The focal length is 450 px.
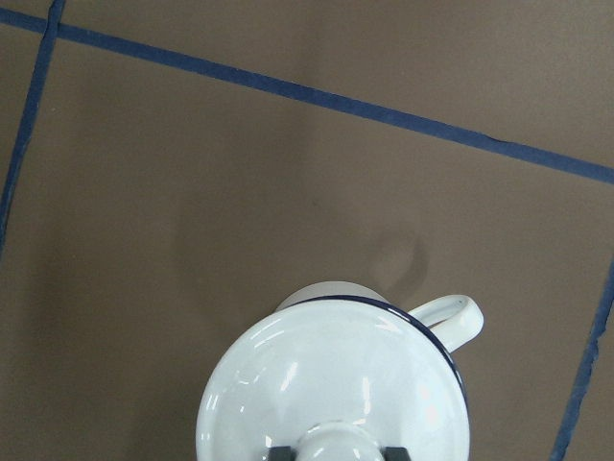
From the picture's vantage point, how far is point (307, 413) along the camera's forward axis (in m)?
0.164

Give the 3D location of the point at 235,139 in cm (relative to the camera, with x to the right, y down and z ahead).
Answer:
(-4.7, -6.1, 29.1)

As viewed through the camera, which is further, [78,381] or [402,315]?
[78,381]

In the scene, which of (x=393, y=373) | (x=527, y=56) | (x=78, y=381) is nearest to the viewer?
(x=393, y=373)

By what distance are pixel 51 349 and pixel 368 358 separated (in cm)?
24.1

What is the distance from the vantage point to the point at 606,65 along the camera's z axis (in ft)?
0.914

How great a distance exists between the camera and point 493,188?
0.285 metres

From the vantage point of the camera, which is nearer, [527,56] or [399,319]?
[399,319]

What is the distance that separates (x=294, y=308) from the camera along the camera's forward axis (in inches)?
6.78

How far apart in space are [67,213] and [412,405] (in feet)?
0.824

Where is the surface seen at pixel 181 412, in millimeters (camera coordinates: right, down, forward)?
(-84, 121, 300)

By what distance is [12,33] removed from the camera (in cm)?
29.5

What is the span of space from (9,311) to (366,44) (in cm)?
29.8

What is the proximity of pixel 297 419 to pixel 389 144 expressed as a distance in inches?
7.26

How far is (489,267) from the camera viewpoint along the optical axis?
0.287m

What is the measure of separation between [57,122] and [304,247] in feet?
0.605

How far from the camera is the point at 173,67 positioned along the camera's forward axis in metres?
0.291

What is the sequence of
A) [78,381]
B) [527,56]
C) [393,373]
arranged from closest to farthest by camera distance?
[393,373]
[527,56]
[78,381]

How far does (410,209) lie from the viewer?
0.288 metres

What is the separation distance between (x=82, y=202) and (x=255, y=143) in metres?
0.123

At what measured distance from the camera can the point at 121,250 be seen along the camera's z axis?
11.71 inches

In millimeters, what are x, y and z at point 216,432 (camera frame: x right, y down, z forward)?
(-35, 77, 171)
